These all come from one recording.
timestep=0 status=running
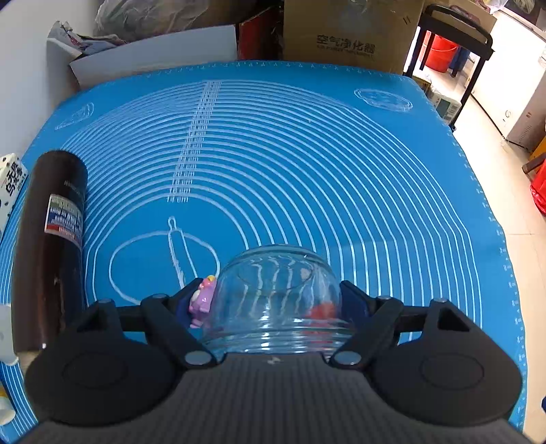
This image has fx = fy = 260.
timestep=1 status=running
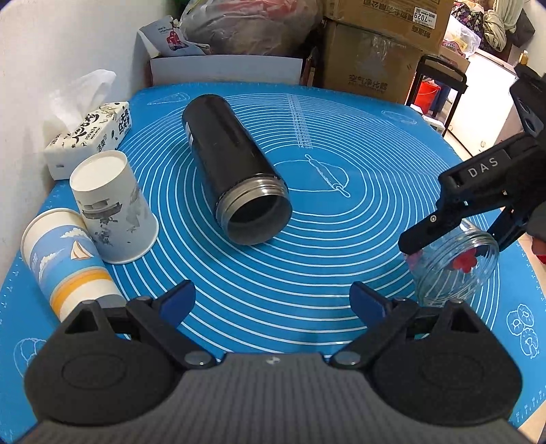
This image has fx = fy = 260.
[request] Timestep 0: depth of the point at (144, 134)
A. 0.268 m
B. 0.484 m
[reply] A.
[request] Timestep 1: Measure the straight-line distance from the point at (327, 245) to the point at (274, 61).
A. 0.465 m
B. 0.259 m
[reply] A.
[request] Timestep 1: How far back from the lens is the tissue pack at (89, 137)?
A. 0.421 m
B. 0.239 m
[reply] B.
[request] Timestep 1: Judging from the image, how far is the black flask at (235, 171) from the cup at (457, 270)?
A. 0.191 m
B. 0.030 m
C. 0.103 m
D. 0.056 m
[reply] A.
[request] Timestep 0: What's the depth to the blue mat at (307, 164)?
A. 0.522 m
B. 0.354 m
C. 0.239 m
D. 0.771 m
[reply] C.
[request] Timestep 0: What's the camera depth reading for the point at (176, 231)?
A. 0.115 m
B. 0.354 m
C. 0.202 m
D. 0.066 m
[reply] C.
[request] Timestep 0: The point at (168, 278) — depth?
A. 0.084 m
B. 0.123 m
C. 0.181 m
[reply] C.
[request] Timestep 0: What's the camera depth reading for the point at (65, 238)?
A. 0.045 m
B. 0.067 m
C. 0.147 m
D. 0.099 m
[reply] C.
